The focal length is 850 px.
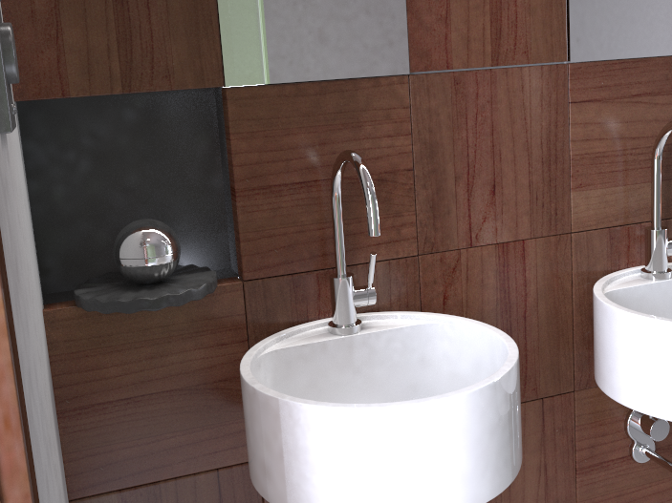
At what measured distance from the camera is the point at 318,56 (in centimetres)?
137

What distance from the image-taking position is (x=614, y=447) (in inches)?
67.6

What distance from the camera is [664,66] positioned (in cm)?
159

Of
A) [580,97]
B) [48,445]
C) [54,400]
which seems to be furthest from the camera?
[580,97]

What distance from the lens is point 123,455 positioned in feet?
4.59

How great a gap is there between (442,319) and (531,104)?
1.40 feet

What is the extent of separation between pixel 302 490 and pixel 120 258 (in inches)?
17.6

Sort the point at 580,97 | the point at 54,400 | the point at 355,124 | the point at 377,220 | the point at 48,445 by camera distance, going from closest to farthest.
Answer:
the point at 48,445 < the point at 377,220 < the point at 54,400 < the point at 355,124 < the point at 580,97

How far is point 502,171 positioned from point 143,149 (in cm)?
63

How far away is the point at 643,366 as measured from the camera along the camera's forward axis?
1368 millimetres

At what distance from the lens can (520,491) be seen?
5.46 ft

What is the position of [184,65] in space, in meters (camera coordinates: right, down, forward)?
(-0.24, -0.29, 1.31)

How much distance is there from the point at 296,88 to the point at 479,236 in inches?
17.0

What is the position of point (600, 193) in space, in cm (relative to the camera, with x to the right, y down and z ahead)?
(50, -11, 160)

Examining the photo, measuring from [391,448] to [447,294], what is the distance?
0.50 metres

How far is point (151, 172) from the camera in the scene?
4.73ft

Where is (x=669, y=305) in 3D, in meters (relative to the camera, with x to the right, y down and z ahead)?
(0.63, 0.10, 1.59)

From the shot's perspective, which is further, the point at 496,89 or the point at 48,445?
the point at 496,89

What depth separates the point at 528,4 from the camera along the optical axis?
1474 mm

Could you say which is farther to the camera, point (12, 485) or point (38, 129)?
point (38, 129)

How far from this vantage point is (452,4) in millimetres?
1430

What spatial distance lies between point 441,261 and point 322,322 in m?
0.24

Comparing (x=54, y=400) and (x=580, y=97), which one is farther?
(x=580, y=97)
